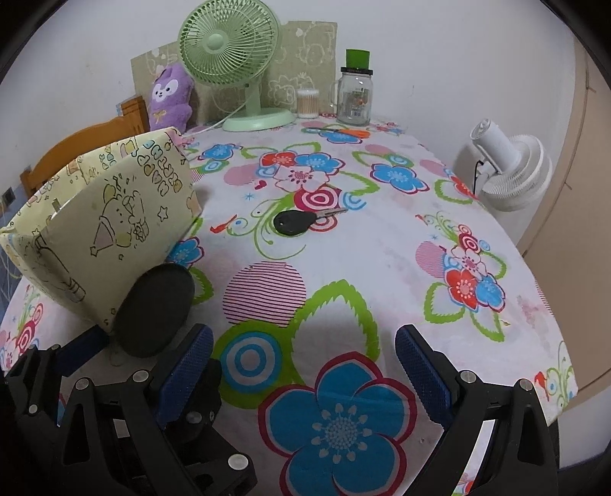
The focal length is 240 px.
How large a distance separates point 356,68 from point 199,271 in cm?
49.9

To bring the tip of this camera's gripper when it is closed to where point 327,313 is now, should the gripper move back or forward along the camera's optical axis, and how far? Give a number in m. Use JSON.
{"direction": "forward", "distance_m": 0.020}

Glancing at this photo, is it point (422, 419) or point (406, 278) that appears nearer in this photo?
point (422, 419)

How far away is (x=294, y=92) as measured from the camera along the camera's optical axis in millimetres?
518

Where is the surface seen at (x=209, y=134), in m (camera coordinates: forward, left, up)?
(0.444, 0.212, 0.286)

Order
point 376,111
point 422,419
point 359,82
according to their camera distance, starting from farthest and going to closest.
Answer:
1. point 376,111
2. point 359,82
3. point 422,419

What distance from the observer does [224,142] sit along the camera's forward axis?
0.391 metres

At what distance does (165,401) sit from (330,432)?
8.3 cm

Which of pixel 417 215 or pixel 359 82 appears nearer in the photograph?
pixel 417 215

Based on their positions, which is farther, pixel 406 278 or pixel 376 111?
pixel 376 111

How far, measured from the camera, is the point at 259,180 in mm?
270

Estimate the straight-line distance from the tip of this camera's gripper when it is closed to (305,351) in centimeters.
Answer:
1.7

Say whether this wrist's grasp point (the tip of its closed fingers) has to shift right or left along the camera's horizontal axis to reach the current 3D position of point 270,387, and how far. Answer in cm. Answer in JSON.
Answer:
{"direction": "left", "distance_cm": 1.9}

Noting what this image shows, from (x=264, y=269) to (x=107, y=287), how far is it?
0.118 metres

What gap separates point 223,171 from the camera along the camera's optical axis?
0.297 metres

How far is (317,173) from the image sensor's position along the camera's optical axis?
283 mm

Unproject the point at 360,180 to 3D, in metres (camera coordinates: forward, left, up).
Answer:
(0.271, -0.071, 0.099)

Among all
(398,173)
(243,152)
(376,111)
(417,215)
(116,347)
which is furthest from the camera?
(376,111)

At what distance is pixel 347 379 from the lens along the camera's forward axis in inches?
4.71

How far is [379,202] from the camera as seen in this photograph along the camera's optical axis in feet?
0.783

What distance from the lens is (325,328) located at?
14.2 centimetres

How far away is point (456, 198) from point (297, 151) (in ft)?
0.796

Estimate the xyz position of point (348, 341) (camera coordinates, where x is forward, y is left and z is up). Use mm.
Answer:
(136, -28, -49)

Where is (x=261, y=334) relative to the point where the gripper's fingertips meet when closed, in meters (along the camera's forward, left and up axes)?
(0.011, 0.027, -0.009)

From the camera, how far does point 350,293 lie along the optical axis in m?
0.160

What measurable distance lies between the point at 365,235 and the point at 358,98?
39.8 centimetres
